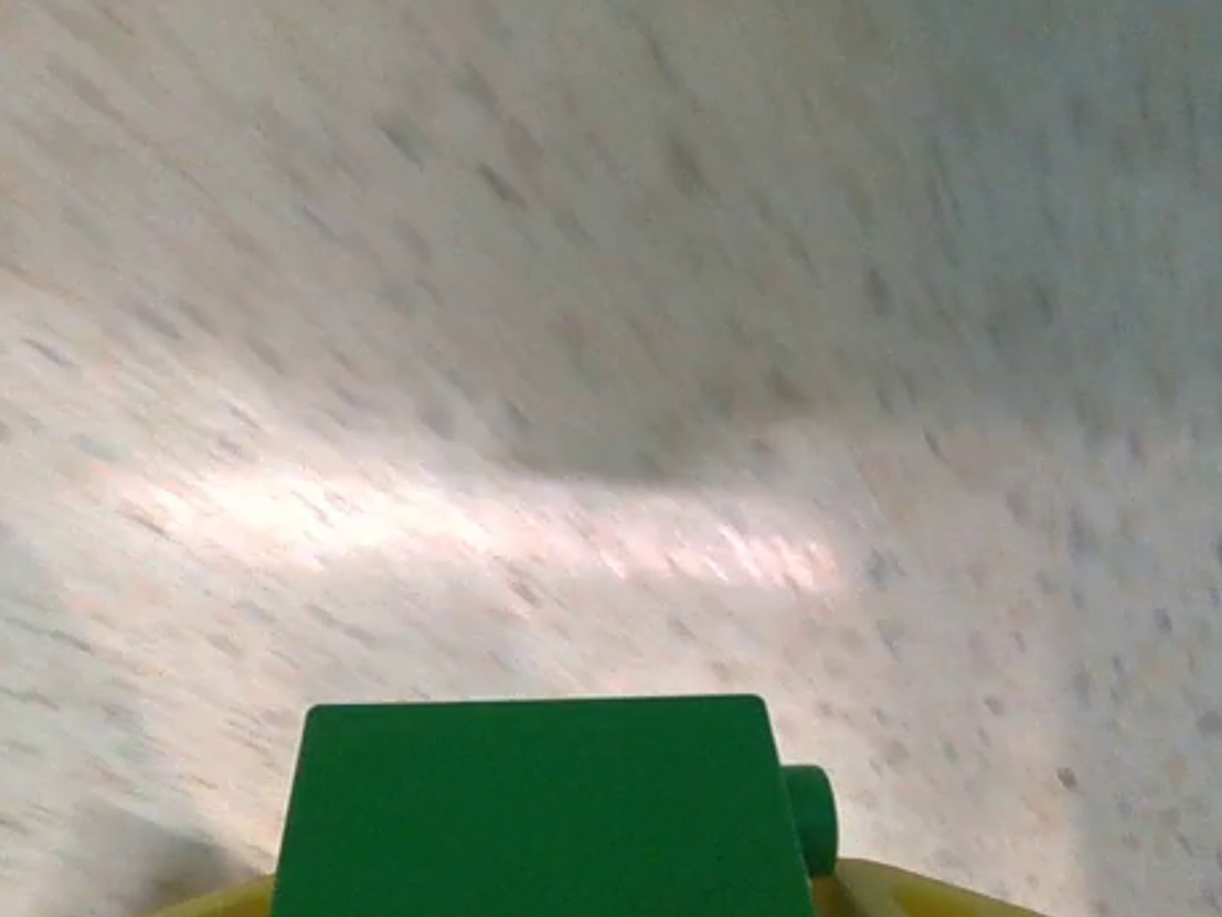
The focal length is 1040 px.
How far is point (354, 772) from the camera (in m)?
0.088
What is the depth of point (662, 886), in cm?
7.8
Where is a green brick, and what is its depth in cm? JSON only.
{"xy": [537, 907], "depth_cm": 7.7}
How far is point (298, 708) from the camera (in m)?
0.159
